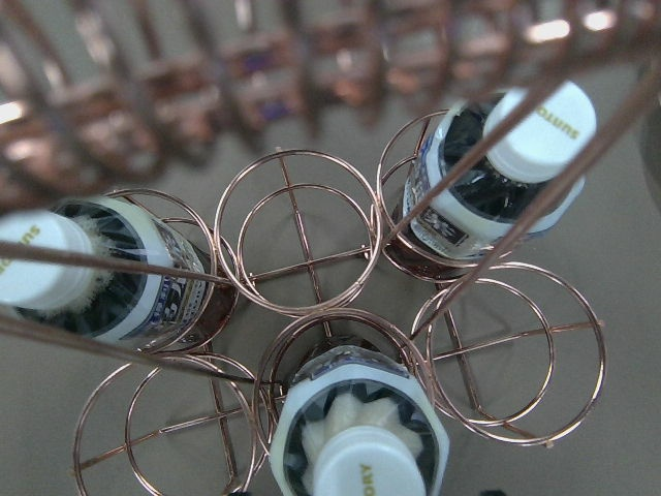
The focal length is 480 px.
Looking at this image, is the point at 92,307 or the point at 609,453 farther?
the point at 609,453

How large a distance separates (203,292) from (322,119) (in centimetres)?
18.4

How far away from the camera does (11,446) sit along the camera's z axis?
1.087 feet

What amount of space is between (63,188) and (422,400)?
143 mm

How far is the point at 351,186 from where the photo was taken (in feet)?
1.206

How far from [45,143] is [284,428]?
0.413 ft

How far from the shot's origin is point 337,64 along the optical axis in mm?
152

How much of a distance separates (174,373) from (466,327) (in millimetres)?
212

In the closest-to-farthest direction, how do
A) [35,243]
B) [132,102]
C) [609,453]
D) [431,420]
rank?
[132,102] → [35,243] → [431,420] → [609,453]

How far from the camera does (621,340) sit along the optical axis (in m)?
0.345

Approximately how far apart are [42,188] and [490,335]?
29.9 cm

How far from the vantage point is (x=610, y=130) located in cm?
17.1

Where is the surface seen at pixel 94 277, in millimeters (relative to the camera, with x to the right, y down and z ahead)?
(-89, 10, 180)

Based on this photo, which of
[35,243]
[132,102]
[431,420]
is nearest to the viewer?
[132,102]

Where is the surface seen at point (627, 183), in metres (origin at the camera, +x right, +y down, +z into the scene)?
(0.228, -0.052, 0.369)

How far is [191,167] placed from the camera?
1.221 ft

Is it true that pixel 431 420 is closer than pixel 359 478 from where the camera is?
No

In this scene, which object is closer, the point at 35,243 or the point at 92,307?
the point at 35,243

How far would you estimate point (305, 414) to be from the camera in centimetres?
18.1

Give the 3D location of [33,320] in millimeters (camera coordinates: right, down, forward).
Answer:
(-113, 27, 181)

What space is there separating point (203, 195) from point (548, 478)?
318 millimetres

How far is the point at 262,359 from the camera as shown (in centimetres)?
32.1

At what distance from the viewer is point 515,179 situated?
0.188 m
